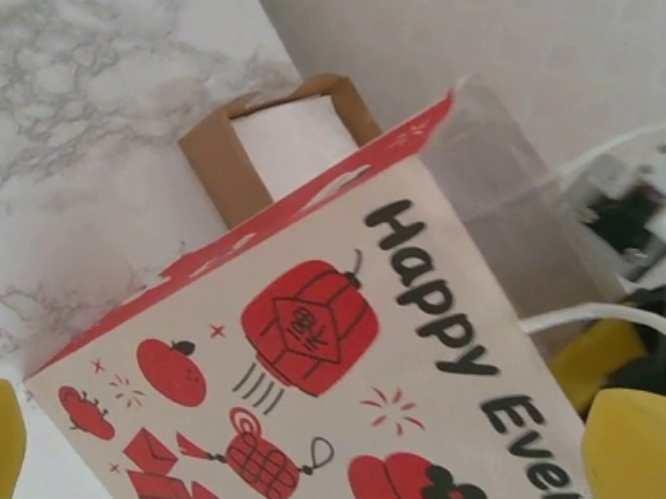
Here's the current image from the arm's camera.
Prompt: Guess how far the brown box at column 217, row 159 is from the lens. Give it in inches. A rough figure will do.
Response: I'd say 19in.

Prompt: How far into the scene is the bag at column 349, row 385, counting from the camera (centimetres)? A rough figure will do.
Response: Around 24cm.

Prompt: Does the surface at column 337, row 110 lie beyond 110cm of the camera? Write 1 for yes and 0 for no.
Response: 0

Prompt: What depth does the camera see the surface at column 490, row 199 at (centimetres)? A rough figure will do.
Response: I'd estimate 31cm.

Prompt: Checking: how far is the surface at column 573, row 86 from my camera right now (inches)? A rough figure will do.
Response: 24in from the camera.

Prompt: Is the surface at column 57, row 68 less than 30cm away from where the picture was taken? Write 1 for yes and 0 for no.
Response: 0

